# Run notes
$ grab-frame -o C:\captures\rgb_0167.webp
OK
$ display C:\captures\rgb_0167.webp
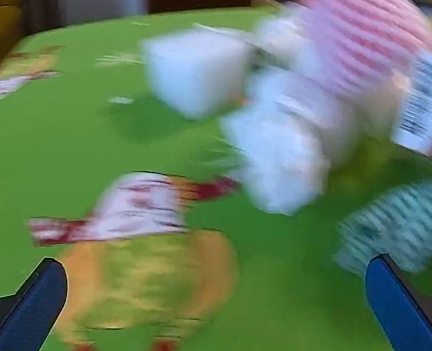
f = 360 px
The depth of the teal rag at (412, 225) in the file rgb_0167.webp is 145 mm.
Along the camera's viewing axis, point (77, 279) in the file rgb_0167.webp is 164 mm out.
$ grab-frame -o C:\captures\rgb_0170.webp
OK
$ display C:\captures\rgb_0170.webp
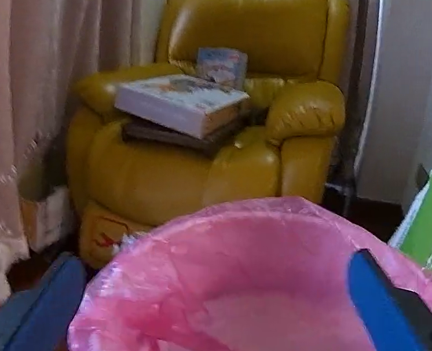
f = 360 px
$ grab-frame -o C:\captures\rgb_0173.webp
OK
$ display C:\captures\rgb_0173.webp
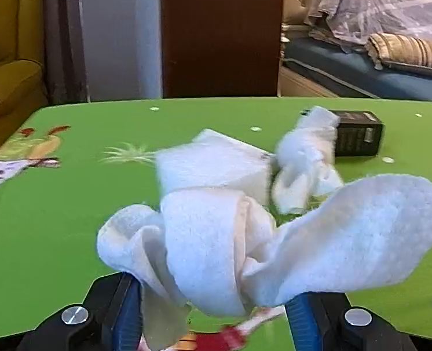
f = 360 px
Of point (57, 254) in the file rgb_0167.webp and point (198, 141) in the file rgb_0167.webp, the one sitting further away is point (198, 141) in the file rgb_0167.webp.
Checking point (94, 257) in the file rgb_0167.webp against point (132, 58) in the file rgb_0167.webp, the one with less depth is point (94, 257) in the file rgb_0167.webp.
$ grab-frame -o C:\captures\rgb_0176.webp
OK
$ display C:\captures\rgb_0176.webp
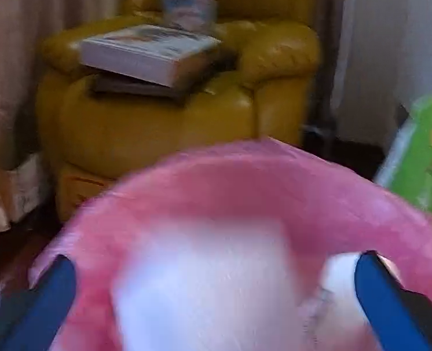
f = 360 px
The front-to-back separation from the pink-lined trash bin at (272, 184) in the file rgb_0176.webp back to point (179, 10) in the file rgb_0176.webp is 924 mm.
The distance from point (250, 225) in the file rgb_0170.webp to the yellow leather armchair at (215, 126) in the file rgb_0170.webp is 733 mm.
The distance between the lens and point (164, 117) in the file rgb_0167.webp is 272 mm.
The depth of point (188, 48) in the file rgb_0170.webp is 1521 mm.
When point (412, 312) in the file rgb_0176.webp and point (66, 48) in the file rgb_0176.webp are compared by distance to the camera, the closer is point (412, 312) in the file rgb_0176.webp.
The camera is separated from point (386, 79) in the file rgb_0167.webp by 174 mm.
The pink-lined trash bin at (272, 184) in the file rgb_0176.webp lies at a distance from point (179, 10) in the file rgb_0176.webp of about 1121 mm.
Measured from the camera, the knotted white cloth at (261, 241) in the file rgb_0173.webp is 93 mm away.
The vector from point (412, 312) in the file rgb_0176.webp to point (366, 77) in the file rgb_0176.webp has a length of 1620 mm.
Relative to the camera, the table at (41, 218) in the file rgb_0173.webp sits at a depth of 273 mm.
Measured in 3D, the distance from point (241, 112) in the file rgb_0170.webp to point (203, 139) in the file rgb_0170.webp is 291 mm.
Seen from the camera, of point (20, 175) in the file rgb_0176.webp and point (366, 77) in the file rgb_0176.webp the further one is point (366, 77) in the file rgb_0176.webp.
